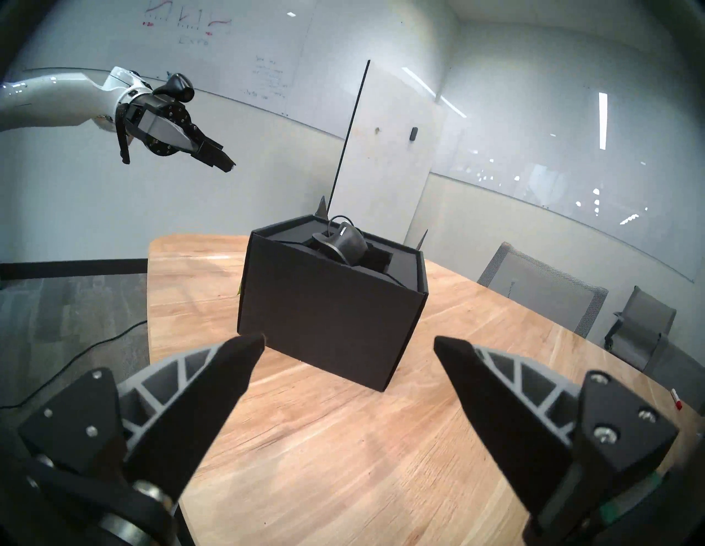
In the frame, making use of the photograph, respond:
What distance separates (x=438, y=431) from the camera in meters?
0.309

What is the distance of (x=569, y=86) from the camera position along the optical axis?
1.914 meters

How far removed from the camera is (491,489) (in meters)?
0.242

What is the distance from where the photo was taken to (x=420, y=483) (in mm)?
238

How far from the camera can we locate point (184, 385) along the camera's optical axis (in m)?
0.066

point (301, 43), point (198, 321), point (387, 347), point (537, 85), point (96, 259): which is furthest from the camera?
point (537, 85)

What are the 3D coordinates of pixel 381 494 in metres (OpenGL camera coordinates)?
(0.030, -0.212, -0.220)

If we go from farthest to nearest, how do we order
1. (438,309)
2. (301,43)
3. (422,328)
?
(301,43) > (438,309) > (422,328)

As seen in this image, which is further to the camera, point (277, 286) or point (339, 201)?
point (339, 201)

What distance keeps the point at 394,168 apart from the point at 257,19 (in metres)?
1.591

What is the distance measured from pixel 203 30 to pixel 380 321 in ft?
6.352

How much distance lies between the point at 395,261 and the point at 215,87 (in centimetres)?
175.8

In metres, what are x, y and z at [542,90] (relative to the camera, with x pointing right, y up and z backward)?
(1.805, 1.639, -2.091)

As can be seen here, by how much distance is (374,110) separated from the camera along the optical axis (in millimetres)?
2023

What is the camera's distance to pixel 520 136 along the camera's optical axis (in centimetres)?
228.1

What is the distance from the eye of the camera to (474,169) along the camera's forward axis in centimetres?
261.5

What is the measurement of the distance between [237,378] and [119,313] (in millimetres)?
1706

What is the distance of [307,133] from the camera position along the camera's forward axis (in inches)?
80.03

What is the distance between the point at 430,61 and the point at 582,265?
2.445m

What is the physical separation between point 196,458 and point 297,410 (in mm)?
245

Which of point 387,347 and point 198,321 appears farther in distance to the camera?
point 198,321

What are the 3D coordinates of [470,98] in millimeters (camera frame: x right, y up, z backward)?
(1283, 1760, -2579)

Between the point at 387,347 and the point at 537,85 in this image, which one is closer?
the point at 387,347
